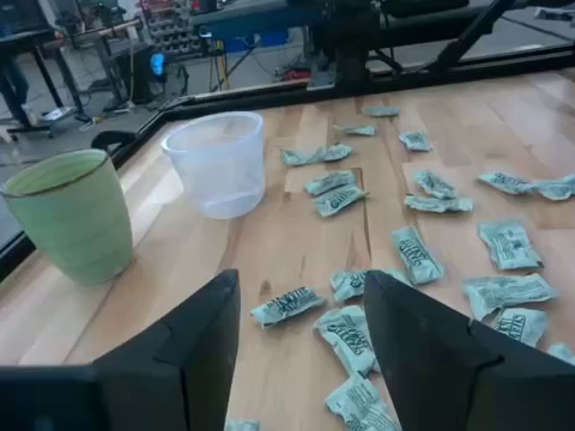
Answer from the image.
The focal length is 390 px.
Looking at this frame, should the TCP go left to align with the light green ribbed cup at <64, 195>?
yes

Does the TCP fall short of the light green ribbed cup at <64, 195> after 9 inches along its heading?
no

